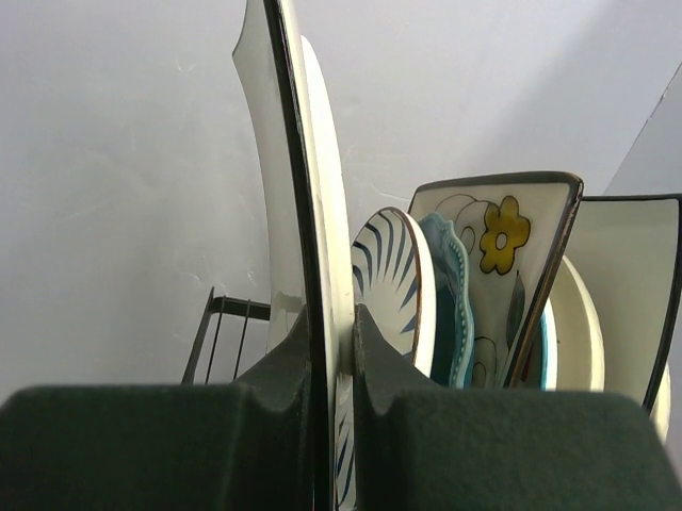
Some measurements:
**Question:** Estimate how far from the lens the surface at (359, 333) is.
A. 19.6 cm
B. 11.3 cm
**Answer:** B. 11.3 cm

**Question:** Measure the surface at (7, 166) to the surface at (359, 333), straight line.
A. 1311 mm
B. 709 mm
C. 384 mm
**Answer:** C. 384 mm

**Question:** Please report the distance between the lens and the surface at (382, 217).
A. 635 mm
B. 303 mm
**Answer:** B. 303 mm

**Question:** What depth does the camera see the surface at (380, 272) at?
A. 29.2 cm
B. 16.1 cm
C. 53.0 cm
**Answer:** A. 29.2 cm

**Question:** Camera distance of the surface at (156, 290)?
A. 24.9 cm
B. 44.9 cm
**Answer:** B. 44.9 cm

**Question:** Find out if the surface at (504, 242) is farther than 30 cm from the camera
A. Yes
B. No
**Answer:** B. No

